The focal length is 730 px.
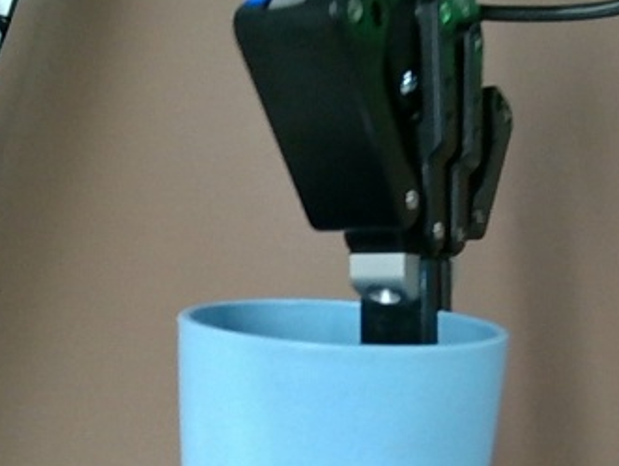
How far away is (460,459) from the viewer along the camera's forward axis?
0.664 feet

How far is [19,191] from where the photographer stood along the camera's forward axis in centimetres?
71.9

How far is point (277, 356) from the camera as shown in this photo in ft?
0.636

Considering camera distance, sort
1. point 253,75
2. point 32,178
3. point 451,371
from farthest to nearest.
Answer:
point 32,178, point 253,75, point 451,371

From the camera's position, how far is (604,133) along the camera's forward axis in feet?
2.135

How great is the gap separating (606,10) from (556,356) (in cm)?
28.8

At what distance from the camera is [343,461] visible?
0.194m

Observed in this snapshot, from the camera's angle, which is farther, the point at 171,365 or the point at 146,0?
the point at 146,0

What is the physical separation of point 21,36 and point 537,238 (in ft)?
1.915

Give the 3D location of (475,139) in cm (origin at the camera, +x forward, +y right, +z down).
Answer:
(24.4, 5.7, -3.1)

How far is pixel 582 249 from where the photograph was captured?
0.593 meters

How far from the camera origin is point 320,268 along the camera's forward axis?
2.050 ft

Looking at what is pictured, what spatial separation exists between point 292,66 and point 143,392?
0.436 meters

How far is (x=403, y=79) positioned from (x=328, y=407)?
10.0 centimetres

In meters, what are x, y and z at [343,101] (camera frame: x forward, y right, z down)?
(0.212, 0.010, -0.037)

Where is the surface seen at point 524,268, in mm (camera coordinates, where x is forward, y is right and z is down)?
(593, 181, 30)

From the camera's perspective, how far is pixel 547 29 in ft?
2.380

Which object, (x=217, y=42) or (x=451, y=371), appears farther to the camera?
(x=217, y=42)

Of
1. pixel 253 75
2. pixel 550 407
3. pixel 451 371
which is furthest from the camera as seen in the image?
pixel 550 407

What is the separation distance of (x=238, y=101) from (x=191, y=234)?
153 mm

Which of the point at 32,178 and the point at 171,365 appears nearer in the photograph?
the point at 171,365

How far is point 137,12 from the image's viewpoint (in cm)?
82.3

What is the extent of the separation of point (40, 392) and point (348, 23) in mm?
500
